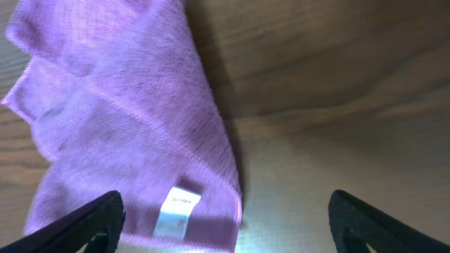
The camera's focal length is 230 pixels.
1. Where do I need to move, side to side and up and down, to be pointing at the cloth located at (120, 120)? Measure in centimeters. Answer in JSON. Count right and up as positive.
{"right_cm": -8, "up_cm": 0}
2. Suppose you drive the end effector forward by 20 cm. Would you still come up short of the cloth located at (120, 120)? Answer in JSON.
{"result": false}
